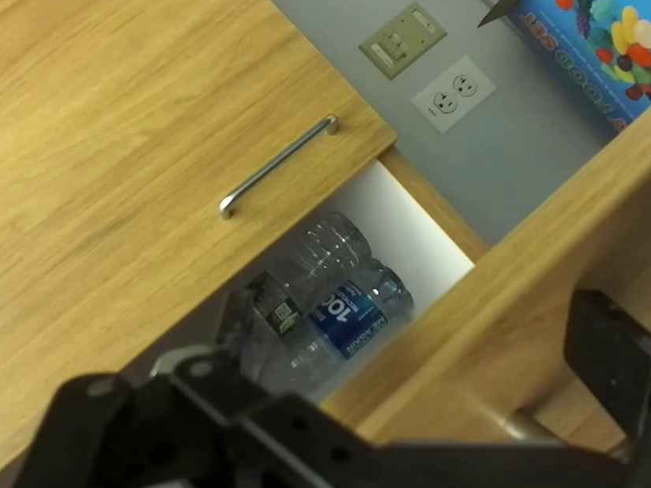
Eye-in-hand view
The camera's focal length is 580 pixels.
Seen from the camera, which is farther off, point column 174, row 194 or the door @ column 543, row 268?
Point column 174, row 194.
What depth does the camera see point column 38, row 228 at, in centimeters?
Approximately 39.6 centimeters.
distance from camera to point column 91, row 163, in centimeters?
Approximately 40.9 centimeters.
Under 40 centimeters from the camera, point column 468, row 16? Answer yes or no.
No.
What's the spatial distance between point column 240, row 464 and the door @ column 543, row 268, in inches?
Approximately 3.6 inches.
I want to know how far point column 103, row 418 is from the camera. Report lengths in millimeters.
Approximately 98 millimeters.
